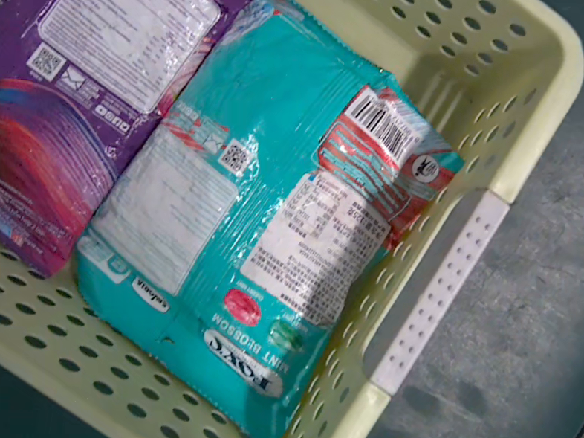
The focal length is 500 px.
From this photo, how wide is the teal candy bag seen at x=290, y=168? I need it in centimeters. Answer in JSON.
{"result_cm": 11.3}

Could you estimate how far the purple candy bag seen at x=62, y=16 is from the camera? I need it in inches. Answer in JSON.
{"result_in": 8.8}

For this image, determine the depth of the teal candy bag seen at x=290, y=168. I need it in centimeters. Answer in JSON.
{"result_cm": 22.3}

